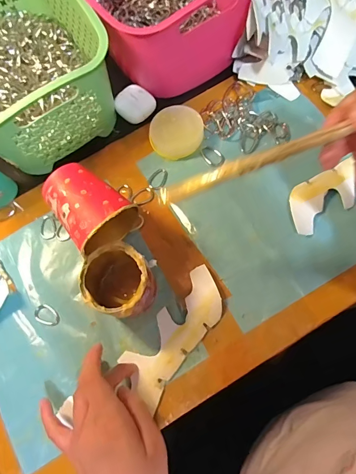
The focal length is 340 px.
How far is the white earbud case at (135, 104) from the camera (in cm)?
45.5
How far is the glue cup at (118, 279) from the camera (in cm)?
35.0
